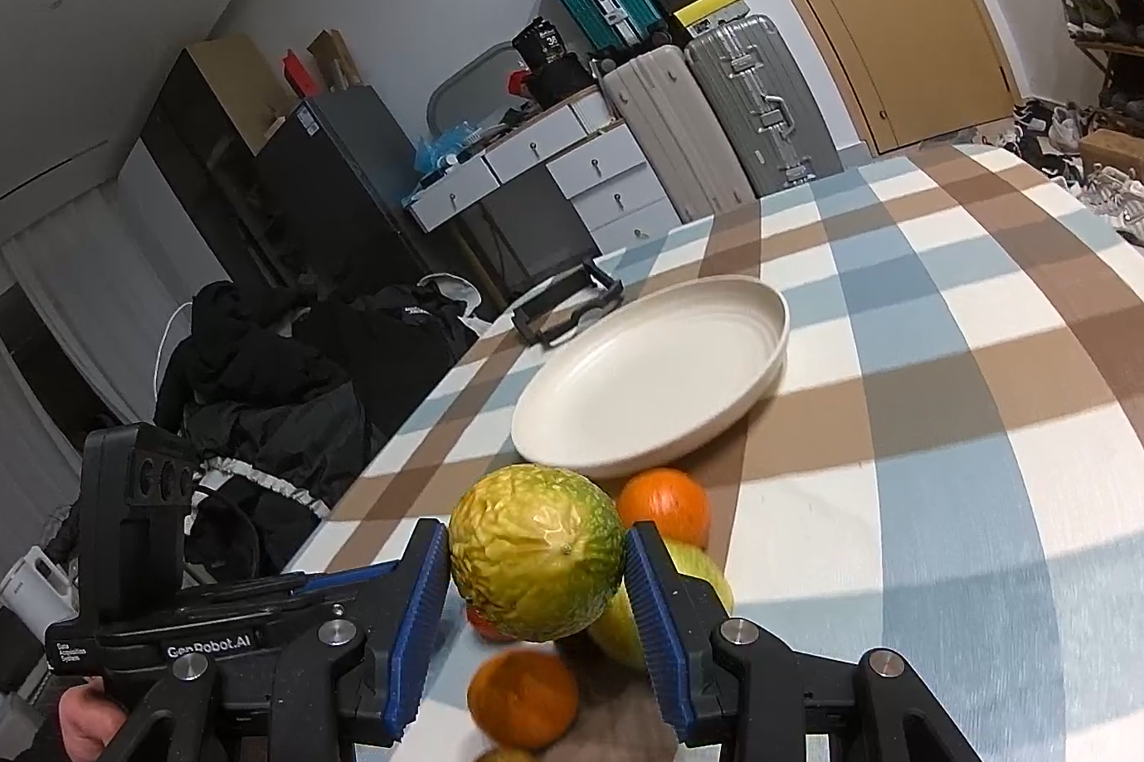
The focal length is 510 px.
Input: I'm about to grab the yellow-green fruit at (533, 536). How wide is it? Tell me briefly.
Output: Approximately 3.8 centimetres.
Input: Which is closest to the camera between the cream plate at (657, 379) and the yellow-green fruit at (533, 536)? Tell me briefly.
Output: The yellow-green fruit, I think.
